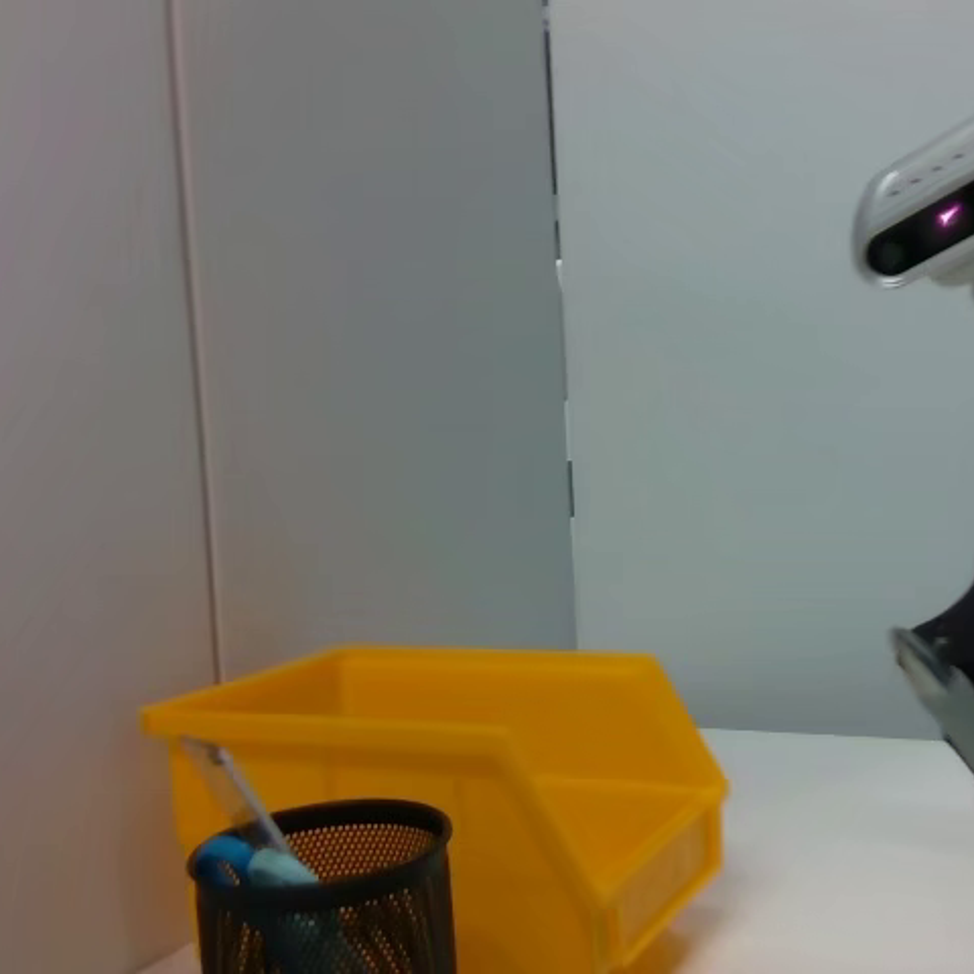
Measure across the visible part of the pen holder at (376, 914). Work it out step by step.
Actual span ≈ 7.6 cm
Edge pixels: (195, 886), (449, 886)
Apparent span = 449 - 195 = 254 px
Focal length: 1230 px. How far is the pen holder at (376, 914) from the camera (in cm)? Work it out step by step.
Distance = focal length · actual span / apparent span = 1230 · 7.6 / 254 = 36.8 cm
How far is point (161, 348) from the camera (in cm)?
58.7
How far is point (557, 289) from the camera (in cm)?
97.2
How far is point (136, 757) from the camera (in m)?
0.57
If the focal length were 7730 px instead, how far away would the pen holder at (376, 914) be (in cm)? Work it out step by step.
Distance = focal length · actual span / apparent span = 7730 · 7.6 / 254 = 231.3 cm
